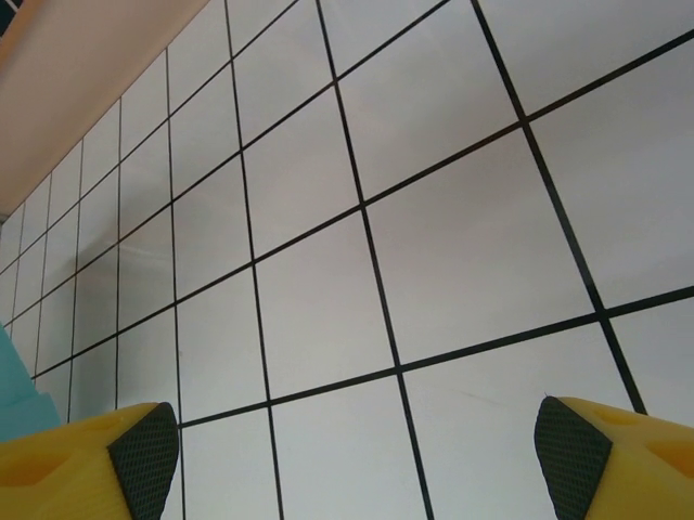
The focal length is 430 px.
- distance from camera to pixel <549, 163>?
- About 20.1 cm
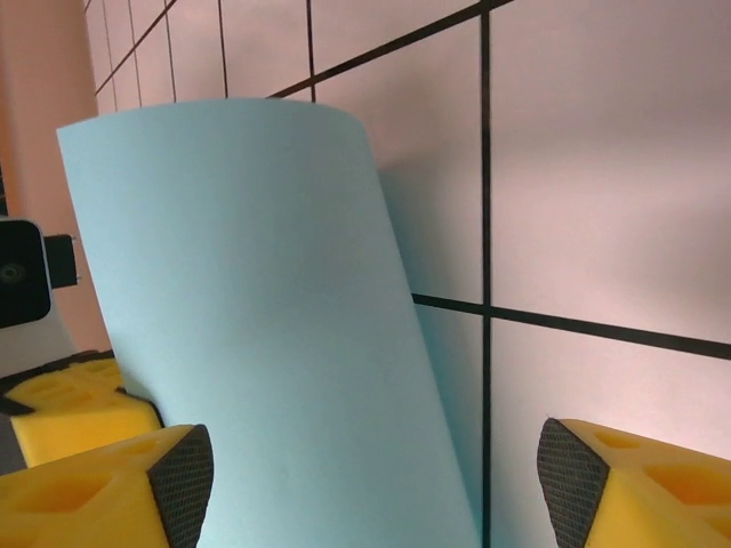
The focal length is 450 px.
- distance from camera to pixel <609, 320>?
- About 12.7 cm
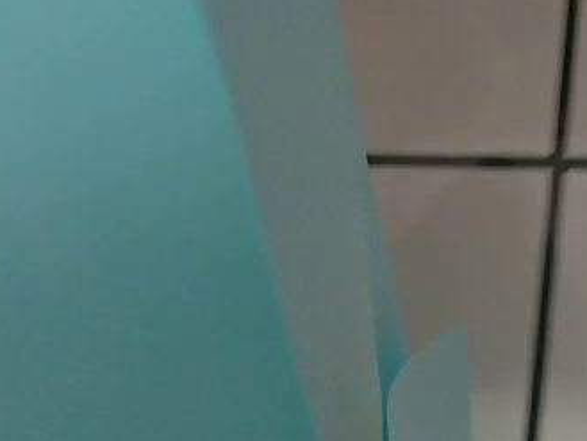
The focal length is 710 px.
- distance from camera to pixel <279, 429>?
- About 13.5 cm
